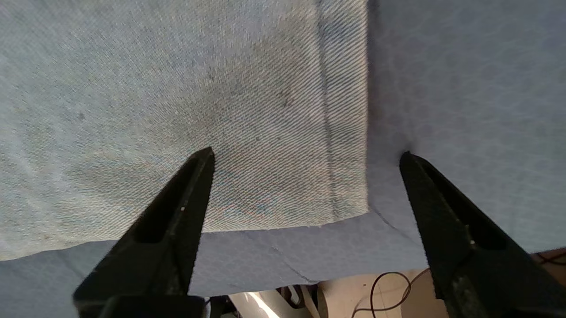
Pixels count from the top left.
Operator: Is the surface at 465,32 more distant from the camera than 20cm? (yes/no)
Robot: No.
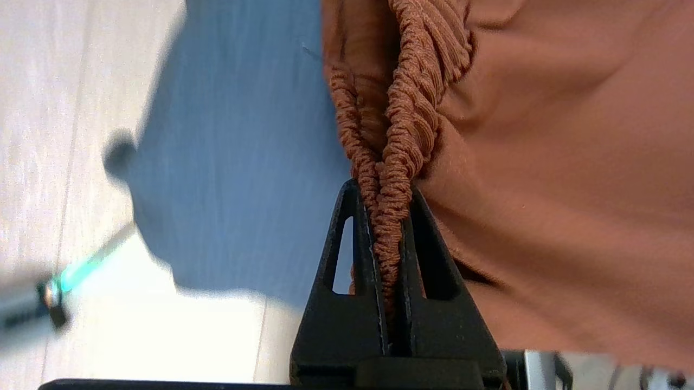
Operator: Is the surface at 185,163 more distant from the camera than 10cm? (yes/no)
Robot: Yes.
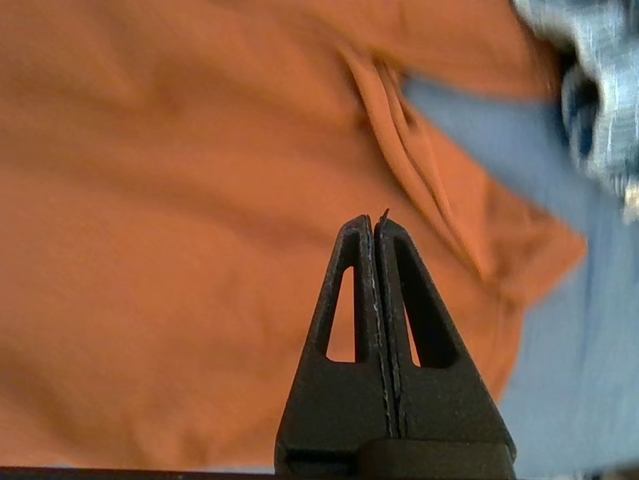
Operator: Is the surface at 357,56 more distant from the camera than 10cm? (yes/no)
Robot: Yes.
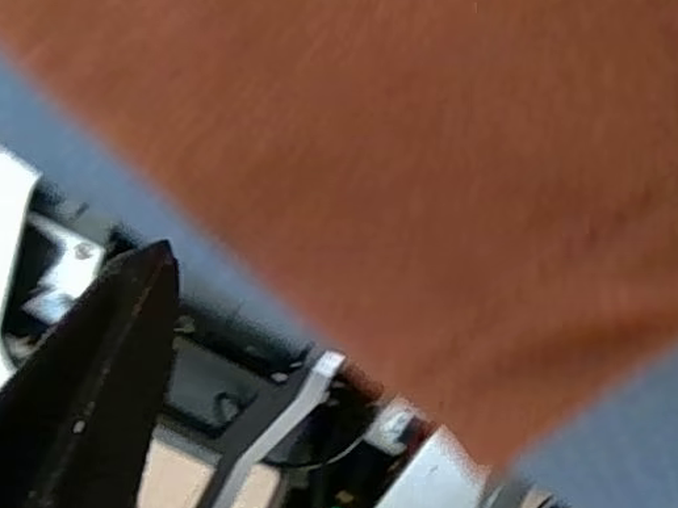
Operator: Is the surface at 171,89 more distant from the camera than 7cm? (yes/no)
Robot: Yes.
